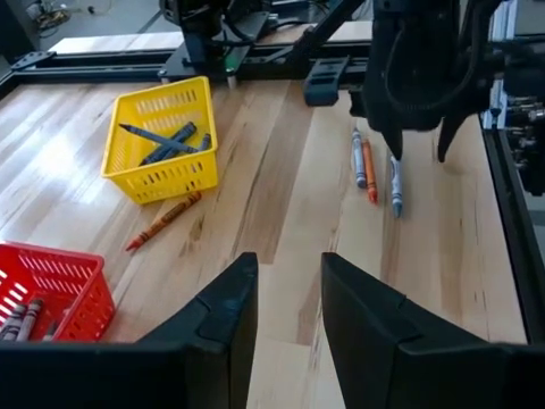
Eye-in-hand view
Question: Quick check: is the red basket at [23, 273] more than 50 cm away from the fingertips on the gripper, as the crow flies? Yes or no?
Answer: No.

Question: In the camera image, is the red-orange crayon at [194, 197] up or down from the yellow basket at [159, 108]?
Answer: Down.

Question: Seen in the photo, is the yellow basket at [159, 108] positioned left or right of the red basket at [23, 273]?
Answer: Right.

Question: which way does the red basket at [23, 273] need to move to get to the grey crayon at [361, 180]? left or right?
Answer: Right.

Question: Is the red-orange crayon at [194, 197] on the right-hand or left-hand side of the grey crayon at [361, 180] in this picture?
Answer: Left.

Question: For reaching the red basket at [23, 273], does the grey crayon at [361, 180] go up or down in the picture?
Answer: Down.

